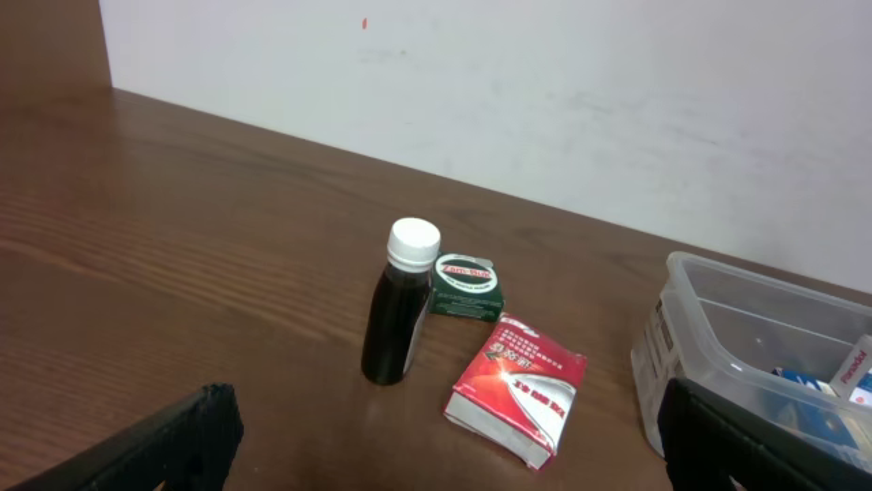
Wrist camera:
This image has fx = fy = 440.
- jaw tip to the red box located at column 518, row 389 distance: 197 mm
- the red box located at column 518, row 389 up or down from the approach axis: Down
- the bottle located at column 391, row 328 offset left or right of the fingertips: Left: 29 mm
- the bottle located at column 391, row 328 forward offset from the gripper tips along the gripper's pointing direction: 152 mm
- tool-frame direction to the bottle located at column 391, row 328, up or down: Down
